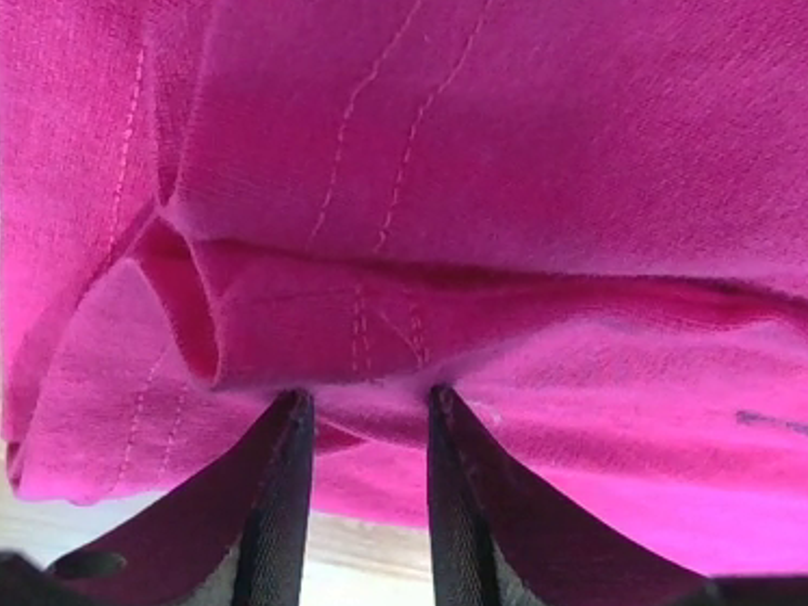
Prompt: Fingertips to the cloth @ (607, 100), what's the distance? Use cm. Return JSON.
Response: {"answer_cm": 8.0}

